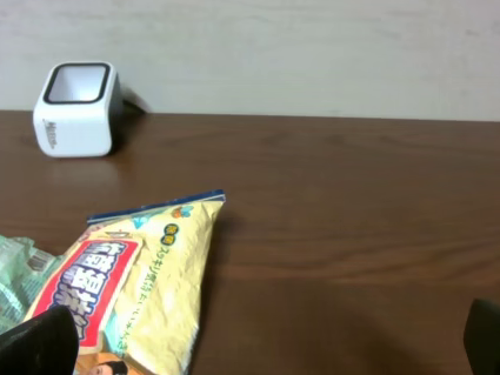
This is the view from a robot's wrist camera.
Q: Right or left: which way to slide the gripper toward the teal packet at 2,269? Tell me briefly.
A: I'm going with left.
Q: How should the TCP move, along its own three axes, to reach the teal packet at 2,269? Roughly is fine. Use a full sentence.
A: The gripper should go 184 mm left, 82 mm down and 148 mm forward.
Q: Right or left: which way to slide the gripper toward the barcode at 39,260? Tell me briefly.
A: I'm going with left.
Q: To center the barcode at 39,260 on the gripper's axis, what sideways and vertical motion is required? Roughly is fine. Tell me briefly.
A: Go 176 mm left and 92 mm down.
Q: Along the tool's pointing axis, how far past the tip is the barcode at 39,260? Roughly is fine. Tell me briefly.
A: 175 mm more.
